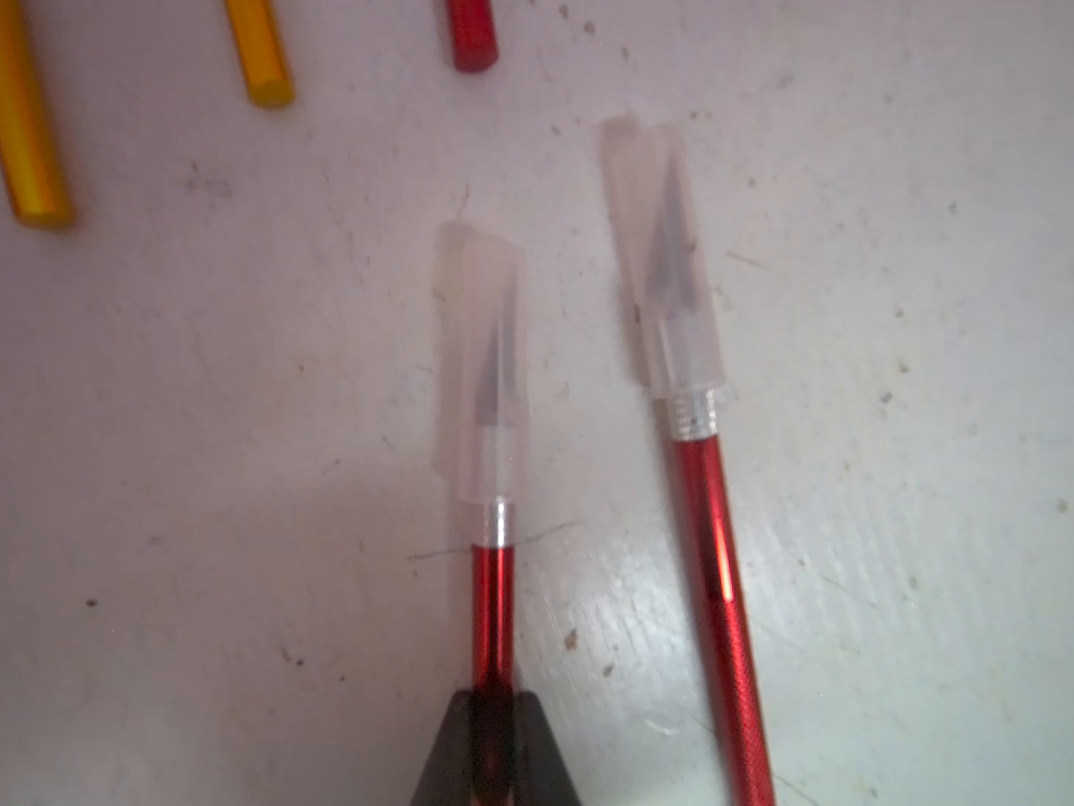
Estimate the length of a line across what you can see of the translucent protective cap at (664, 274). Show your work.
Physical size ≈ 4.6 cm
Opposite edges: (636, 121), (686, 395)
Size in the image = √((686 − 636)² + (395 − 121)²) = 279 px
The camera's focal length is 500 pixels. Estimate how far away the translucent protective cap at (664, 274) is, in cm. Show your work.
Distance = focal length × physical size / size in the image = 500 × 4.6 / 279 = 8.2 cm
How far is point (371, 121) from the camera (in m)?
0.086
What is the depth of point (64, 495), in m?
0.088
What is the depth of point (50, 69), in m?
0.082
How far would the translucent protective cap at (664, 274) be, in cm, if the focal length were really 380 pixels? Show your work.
Distance = focal length × physical size / size in the image = 380 × 4.6 / 279 = 6.3 cm
